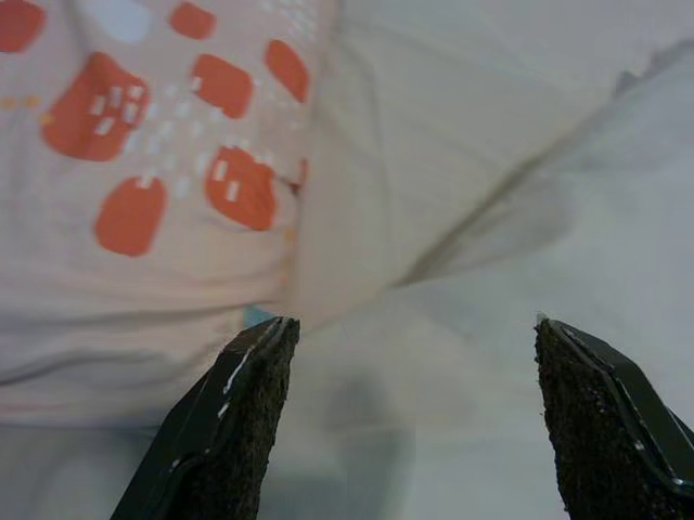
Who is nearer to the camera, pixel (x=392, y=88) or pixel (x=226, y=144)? pixel (x=226, y=144)
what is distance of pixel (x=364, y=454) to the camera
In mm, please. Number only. 195
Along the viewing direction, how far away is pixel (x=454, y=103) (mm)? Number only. 524
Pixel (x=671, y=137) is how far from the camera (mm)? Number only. 288
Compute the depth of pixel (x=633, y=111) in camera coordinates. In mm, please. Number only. 320
